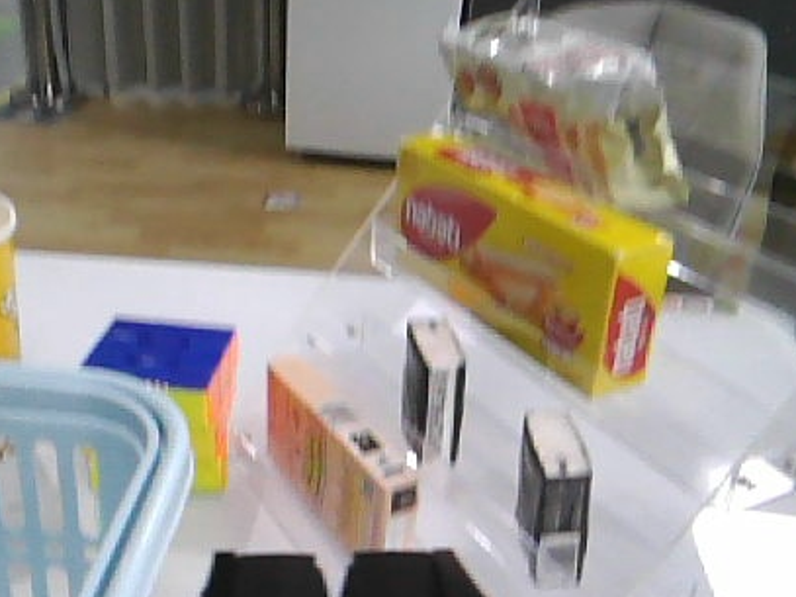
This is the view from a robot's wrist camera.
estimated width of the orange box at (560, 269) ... 8.7 cm
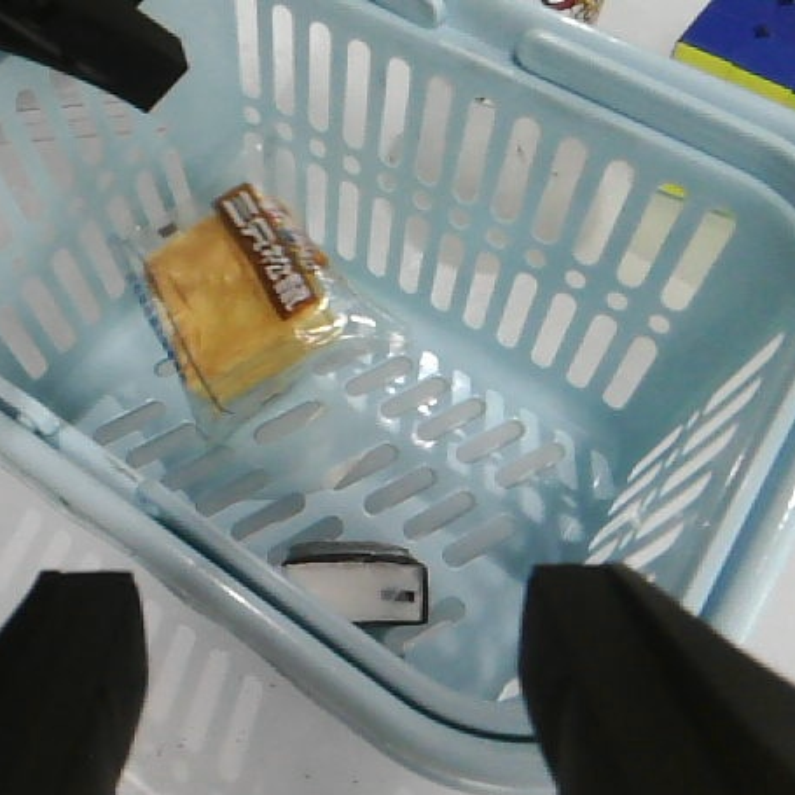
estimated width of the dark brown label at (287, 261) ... 2.7 cm
